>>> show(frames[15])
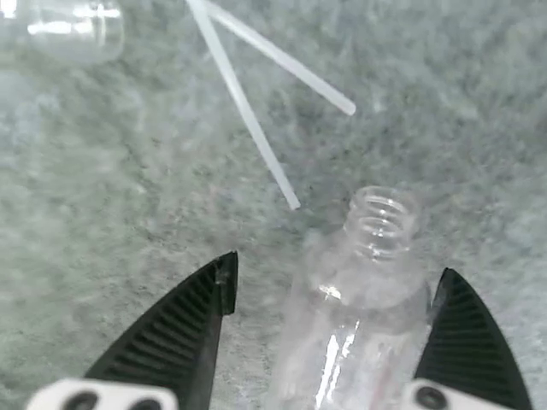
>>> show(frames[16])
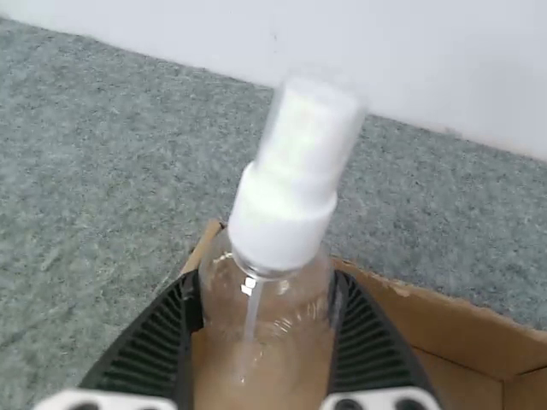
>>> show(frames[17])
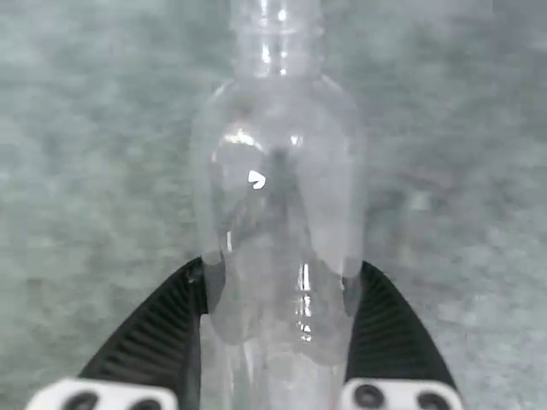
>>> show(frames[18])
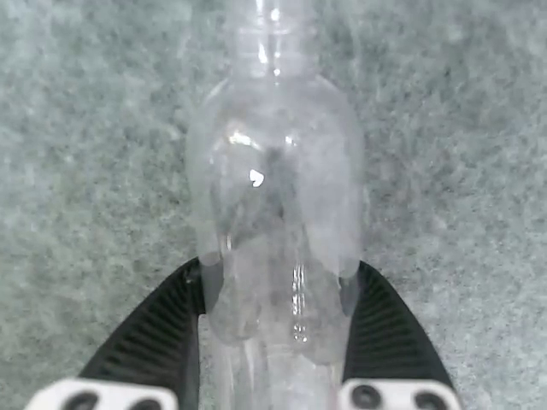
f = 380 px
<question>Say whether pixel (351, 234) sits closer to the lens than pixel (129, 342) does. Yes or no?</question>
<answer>no</answer>
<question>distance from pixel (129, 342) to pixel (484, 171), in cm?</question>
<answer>12</answer>
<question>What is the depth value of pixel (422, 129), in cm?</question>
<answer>12</answer>
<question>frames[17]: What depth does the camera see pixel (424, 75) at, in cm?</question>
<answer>11</answer>
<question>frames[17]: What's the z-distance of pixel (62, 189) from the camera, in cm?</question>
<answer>12</answer>
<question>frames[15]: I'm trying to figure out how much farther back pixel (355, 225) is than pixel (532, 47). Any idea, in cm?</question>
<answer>3</answer>
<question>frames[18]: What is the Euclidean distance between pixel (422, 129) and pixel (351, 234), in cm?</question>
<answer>4</answer>
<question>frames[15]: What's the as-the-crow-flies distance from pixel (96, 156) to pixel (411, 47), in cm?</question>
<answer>11</answer>
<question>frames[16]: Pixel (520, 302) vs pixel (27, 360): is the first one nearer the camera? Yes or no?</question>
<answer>no</answer>
